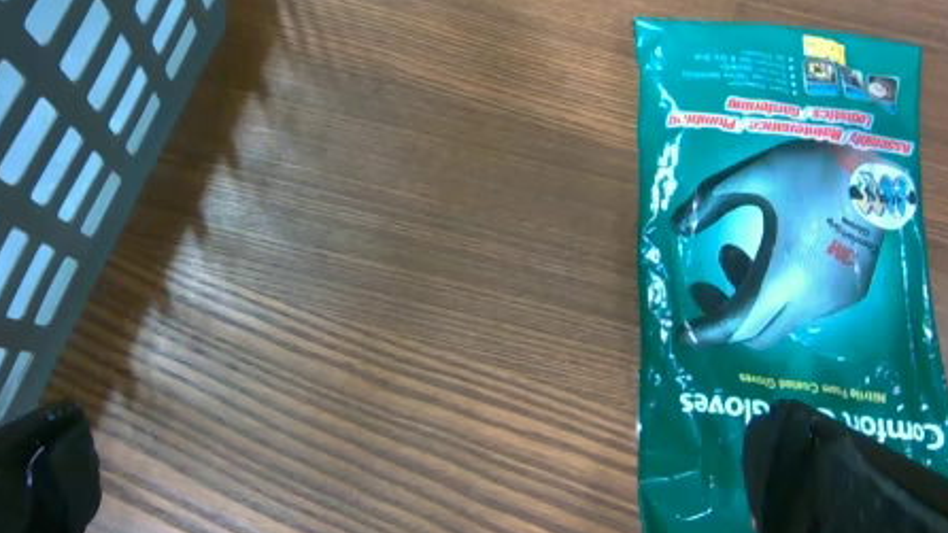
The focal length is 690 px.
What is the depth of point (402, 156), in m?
0.331
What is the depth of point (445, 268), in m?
0.313
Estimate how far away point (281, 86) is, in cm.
34.2
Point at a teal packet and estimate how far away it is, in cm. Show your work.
Location: (781, 247)
Edges: (643, 296), (928, 289)
Size in the image = sqrt((928 - 643)^2 + (296 - 289)^2) = 285 px
Physical size: about 12.4 cm
Distance from the camera = focal length * physical size / size in the image = 690 * 12.4 / 285 = 30.0 cm
